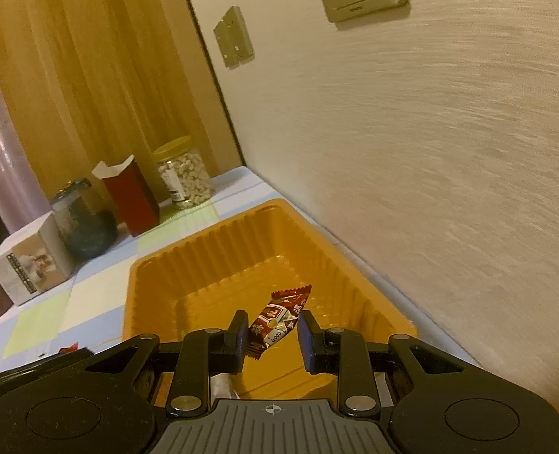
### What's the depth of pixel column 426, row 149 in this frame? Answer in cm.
about 17.7 cm

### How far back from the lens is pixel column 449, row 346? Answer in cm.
about 20.8 cm

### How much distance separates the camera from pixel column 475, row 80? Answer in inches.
about 4.6 in

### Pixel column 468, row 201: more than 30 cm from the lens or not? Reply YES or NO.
NO

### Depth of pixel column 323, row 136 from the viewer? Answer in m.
about 0.309 m

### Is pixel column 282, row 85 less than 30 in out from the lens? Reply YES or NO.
YES

